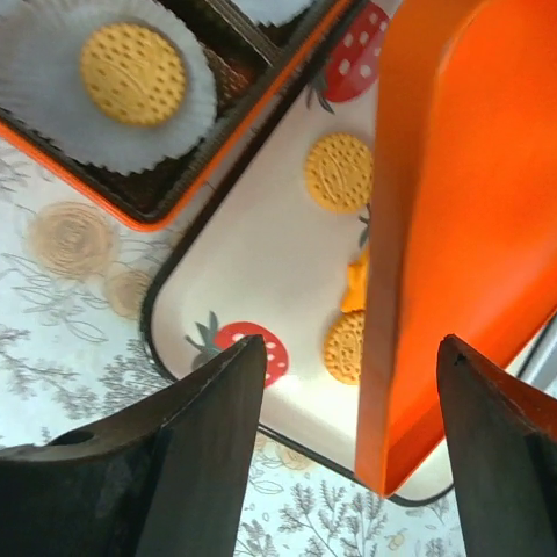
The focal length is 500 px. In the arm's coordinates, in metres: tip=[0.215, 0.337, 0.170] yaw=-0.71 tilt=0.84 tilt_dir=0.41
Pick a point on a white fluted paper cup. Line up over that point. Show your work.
White fluted paper cup: at (30, 57)
Where the gripper would land: (231, 282)
Gap right in the image ≈ -0.091 m
Gap up in the image ≈ 0.112 m
Image right, in the arm's axes = (cos(yaw), sin(yaw)) = (cos(-0.71), sin(-0.71)) = (0.758, -0.652)
Image up, in the arm's axes = (-sin(yaw), cos(yaw)) = (0.652, 0.758)
Move = gap right × image right + gap up × image up = -0.091 × (0.758, -0.652) + 0.112 × (0.652, 0.758) = (0.004, 0.144) m
New position = tip + move = (0.215, 0.337) + (0.004, 0.144) = (0.219, 0.481) m
Length of the move = √(0.004² + 0.144²) = 0.144 m
Lined up before the move (within 0.02 m)? 0.144 ≥ 0.02, so no
